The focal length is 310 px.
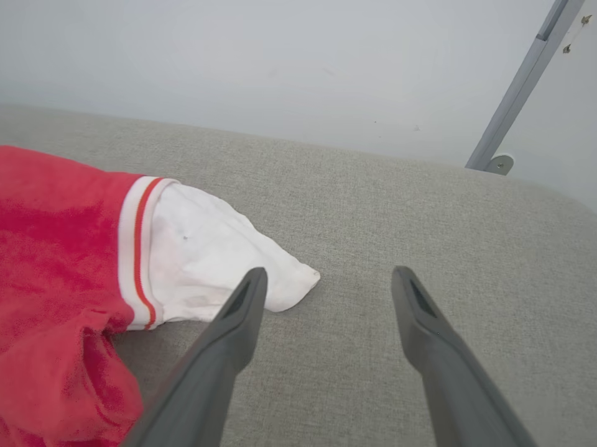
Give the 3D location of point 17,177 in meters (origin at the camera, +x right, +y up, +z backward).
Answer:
(-0.160, 0.026, -0.180)

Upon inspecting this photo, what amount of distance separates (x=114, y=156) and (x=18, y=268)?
16.4 centimetres

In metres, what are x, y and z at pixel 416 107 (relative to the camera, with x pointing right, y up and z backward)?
(0.170, 0.168, -0.428)

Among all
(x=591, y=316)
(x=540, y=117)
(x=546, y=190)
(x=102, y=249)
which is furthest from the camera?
(x=540, y=117)

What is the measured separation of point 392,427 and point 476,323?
3.78 inches

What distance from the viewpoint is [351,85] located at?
419mm

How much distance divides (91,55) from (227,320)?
52.2 cm

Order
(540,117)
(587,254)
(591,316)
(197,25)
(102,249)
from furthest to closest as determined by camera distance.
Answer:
(540,117) > (197,25) > (587,254) > (591,316) > (102,249)

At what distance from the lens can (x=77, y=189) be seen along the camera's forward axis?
18.4 cm

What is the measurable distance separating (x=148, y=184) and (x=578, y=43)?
0.548 meters

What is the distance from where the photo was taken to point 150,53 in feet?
1.399

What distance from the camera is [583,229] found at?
28.9cm

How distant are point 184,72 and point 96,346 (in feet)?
1.327

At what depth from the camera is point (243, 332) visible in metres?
0.082

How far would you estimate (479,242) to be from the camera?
26.1cm

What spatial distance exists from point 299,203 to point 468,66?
0.302 metres

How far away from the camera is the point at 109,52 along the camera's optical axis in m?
0.434

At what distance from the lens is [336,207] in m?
0.276

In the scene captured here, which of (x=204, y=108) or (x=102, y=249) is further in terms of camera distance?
(x=204, y=108)

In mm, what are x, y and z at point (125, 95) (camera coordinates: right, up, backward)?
(-264, 197, -483)

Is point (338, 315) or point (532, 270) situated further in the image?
point (532, 270)

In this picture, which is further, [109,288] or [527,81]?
[527,81]

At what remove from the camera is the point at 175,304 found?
0.200 metres
